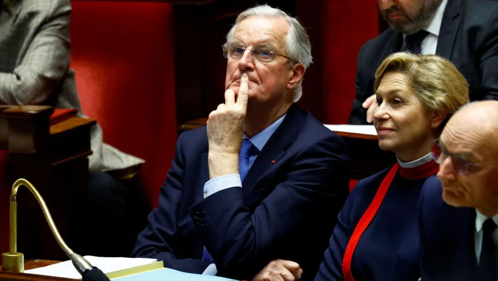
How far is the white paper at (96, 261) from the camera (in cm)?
777.5
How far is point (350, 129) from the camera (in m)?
8.512
